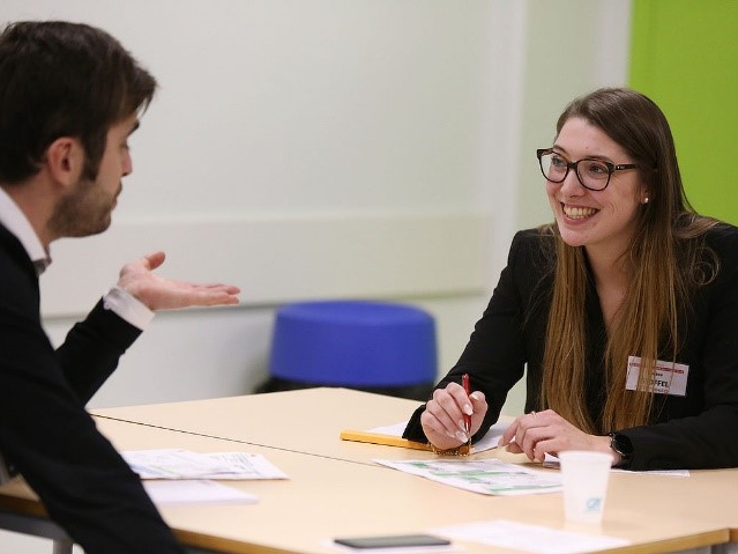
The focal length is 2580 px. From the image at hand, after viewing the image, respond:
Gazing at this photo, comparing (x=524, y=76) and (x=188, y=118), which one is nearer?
(x=188, y=118)

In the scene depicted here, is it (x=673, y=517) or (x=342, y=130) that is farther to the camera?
(x=342, y=130)

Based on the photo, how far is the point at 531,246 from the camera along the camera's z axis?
233 inches

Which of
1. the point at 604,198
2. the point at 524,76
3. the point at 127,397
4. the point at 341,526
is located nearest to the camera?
the point at 341,526

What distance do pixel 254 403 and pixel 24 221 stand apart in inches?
91.6

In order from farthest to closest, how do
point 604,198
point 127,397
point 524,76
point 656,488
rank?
point 524,76 → point 127,397 → point 604,198 → point 656,488

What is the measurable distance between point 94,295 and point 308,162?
155 cm

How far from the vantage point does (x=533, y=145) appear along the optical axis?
1089 cm

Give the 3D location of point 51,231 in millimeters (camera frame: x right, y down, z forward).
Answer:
(-464, -66, 3768)

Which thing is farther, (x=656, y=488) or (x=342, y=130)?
(x=342, y=130)

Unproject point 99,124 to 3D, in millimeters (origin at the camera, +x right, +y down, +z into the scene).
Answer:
(-386, -219, 3700)

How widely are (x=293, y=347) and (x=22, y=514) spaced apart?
4.98 m

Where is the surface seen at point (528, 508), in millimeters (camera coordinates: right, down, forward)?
(254, 369, 4122)

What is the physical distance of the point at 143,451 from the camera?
15.1ft

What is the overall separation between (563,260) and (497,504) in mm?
1566

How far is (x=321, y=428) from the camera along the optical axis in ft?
17.6

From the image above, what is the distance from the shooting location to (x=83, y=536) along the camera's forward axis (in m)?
3.28

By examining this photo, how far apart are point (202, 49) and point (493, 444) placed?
12.4 ft

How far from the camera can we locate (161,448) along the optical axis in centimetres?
474

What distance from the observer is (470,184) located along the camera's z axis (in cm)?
1074

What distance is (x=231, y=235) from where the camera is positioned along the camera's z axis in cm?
909

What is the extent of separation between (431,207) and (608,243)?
4.84 m

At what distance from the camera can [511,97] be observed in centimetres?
1079
